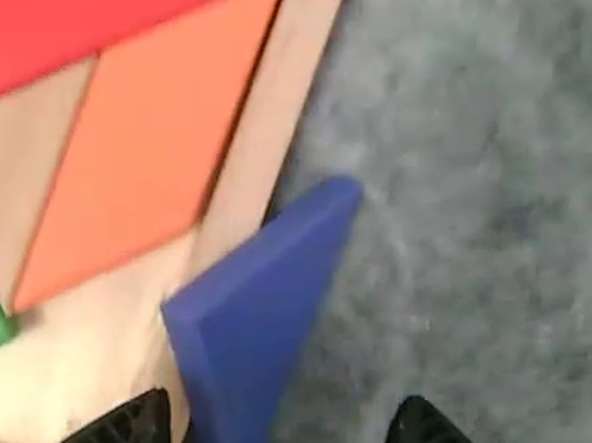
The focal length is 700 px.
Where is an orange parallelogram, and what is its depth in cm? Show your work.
Pixel: (158, 114)
Edges: (77, 118), (215, 168)
Size in pixels = sqrt((215 - 77)^2 + (168 - 118)^2) = 147 px
Actual size: about 2.7 cm
Distance = focal length * actual size / size in pixels = 700 * 2.7 / 147 = 12.9 cm
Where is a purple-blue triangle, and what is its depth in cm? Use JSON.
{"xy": [240, 324], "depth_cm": 12.8}
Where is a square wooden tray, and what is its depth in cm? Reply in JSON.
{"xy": [92, 348], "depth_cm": 13.8}
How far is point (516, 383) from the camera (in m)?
0.152
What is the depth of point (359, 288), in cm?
14.5
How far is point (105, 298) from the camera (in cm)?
13.7
